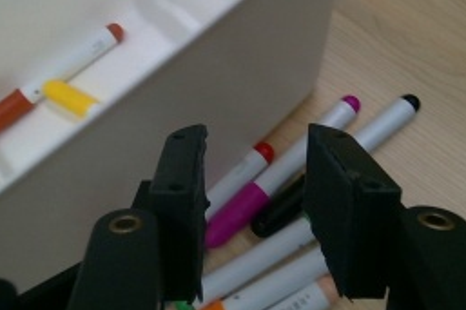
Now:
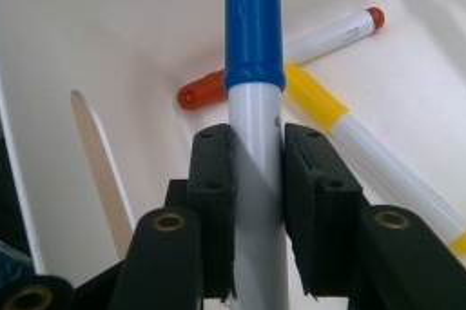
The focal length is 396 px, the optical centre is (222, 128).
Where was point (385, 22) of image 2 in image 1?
[125, 32]
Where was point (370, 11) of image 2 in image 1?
[109, 27]
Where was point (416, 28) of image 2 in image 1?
[152, 30]
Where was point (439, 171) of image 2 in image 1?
hidden
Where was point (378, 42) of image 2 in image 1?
[126, 48]
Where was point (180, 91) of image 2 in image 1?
out of view
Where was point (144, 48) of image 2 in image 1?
out of view
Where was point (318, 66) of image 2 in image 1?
[83, 77]
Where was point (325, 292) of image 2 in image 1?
on the gripper
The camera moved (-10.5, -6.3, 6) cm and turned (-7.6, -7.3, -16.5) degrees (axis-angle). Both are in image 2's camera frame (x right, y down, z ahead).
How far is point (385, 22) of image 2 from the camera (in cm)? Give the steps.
Same point in image 1: (125, 32)
Lens distortion: small
Corrected for the turn = (125, 32) rotated by (7.6, 7.3, 16.5) degrees = (213, -40)
Disparity in x = 213 - 385 = -172 px
Pixels from centre = 213 - 222 = -9 px
Depth = (focal length * move right - pixels from centre * move ahead) / disparity = (396 * (-10.5) - (-9) * 6) / (-172) = (-4158 - (-54)) / (-172) = -4104 / (-172) = 23.9 cm
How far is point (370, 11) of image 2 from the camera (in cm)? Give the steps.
Same point in image 1: (109, 27)
Lens distortion: small
Corrected for the turn = (109, 27) rotated by (7.6, 7.3, 16.5) degrees = (199, -49)
Disparity in x = 199 - 370 = -171 px
Pixels from centre = 199 - 222 = -23 px
Depth = (focal length * move right - pixels from centre * move ahead) / disparity = (396 * (-10.5) - (-23) * 6) / (-171) = (-4158 - (-138)) / (-171) = -4020 / (-171) = 23.5 cm
